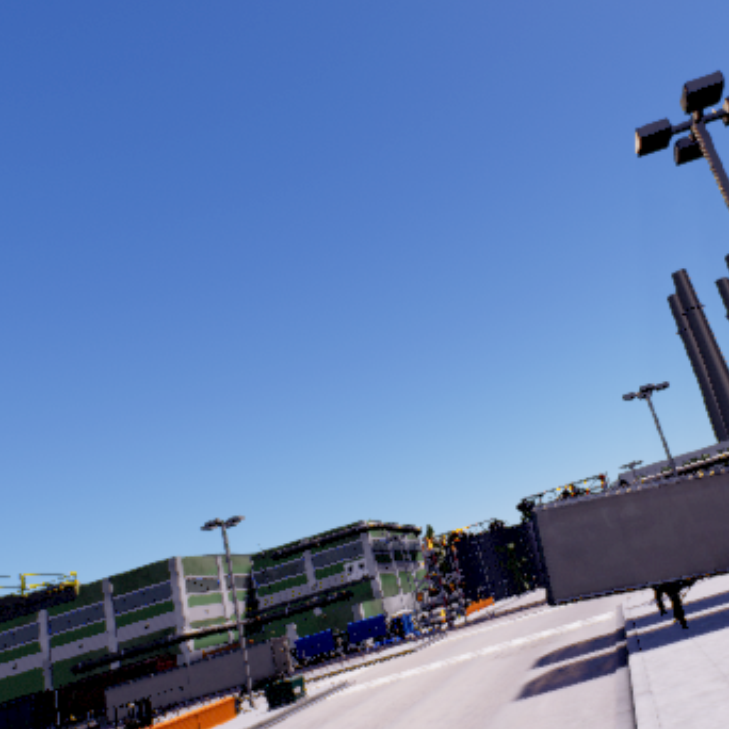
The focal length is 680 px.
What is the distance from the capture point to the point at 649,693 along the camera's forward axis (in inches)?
435

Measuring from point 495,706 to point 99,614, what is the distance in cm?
7365

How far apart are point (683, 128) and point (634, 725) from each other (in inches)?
426

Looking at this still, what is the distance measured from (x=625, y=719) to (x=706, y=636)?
18.3 ft

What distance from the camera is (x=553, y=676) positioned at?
59.4ft

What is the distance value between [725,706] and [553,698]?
691cm

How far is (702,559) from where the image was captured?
56.6 ft

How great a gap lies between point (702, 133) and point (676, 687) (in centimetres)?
1023

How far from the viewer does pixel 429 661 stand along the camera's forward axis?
118ft

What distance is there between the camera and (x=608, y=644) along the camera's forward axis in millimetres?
20819

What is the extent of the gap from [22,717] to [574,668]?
239 ft

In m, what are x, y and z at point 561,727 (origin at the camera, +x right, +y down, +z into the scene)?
(3.71, 6.74, 12.04)

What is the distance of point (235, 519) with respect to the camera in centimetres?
3993

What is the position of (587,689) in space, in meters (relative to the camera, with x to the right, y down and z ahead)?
(5.16, 7.44, 14.78)

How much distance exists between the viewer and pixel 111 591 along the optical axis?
8053cm

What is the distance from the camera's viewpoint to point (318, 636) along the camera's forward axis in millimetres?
70562

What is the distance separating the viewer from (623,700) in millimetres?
12227

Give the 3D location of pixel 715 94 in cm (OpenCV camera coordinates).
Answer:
(647, -494, 1157)
